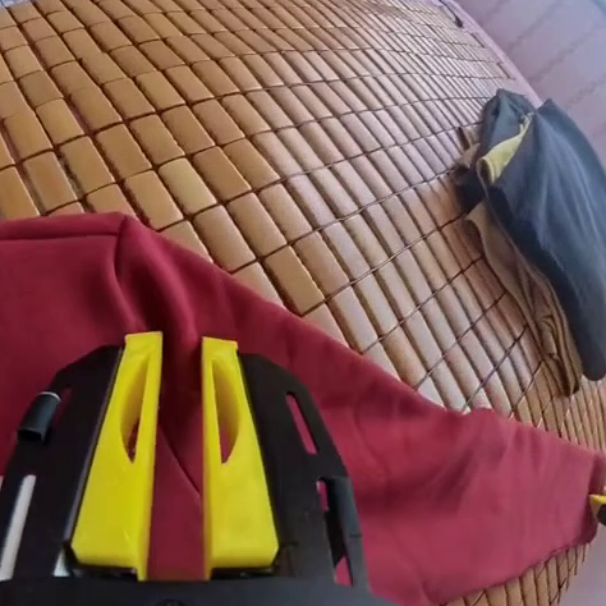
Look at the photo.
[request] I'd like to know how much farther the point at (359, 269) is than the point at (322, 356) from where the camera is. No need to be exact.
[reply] 3 inches
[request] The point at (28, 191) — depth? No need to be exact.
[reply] 8 inches
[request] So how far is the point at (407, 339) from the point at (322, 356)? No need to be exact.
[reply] 4 inches
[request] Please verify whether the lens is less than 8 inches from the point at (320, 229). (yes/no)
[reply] No
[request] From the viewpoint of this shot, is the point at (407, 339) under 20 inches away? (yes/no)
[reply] Yes
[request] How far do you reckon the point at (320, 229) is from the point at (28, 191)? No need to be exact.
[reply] 9 inches
